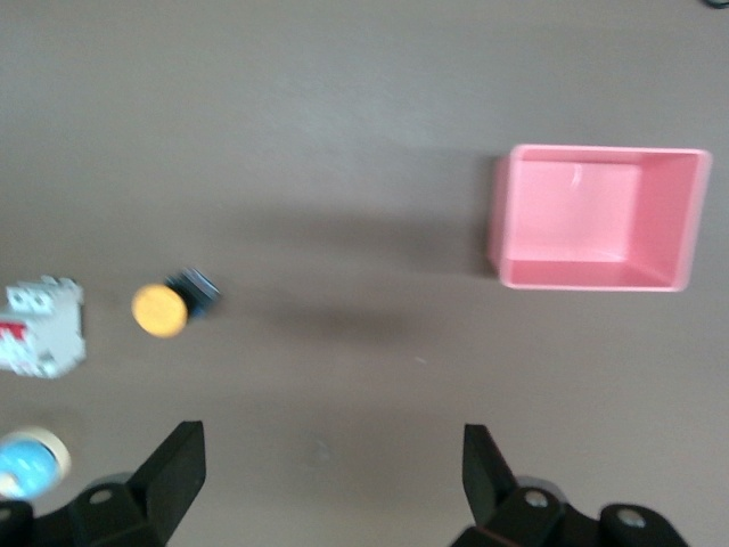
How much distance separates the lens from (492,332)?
42.8 centimetres

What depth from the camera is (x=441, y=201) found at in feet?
1.312

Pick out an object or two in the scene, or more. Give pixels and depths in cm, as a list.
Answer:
- pink box (599,217): 40.4 cm

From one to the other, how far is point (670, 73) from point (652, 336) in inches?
9.52

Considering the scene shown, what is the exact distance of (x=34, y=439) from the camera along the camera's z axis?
0.436 meters

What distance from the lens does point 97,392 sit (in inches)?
17.24

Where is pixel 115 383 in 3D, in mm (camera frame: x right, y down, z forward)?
(-251, 108, 436)

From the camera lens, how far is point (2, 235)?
1.319ft

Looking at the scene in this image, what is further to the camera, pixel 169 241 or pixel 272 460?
pixel 272 460

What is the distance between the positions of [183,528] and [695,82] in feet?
2.173

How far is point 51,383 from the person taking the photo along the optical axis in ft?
1.429

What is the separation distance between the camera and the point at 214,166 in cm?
39.1

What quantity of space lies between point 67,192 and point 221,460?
300 millimetres

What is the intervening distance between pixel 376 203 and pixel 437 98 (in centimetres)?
10.4

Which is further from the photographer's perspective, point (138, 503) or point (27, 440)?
point (27, 440)

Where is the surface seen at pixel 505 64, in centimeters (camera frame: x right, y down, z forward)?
(11.8, -18.1, 37.5)

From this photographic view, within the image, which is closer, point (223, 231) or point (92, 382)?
point (223, 231)

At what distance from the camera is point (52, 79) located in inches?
14.71
